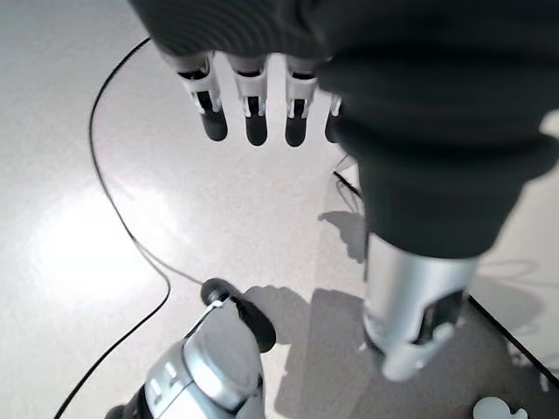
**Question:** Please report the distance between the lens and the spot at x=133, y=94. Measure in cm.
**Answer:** 59 cm.

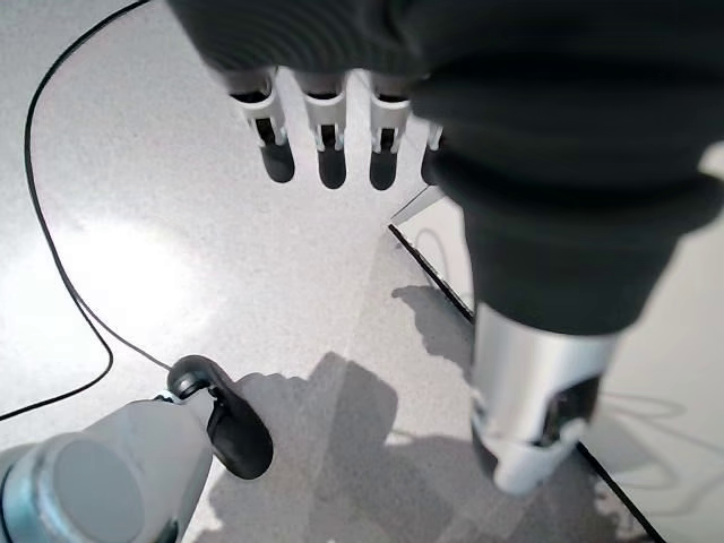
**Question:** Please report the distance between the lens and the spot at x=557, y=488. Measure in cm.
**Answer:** 56 cm.

